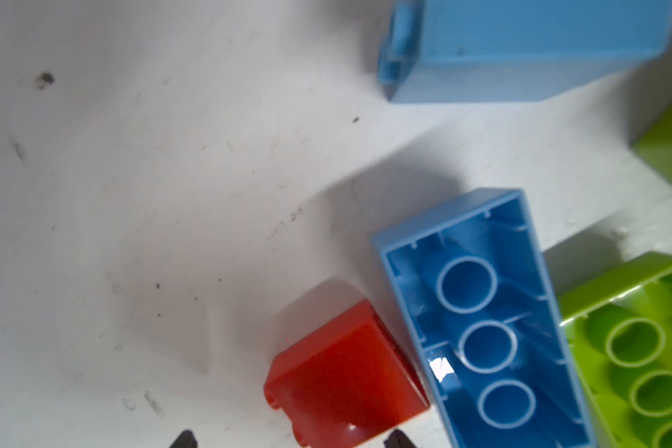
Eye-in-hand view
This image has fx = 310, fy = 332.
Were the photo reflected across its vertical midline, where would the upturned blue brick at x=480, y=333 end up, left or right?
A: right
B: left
B
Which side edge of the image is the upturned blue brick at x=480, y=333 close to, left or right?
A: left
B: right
B
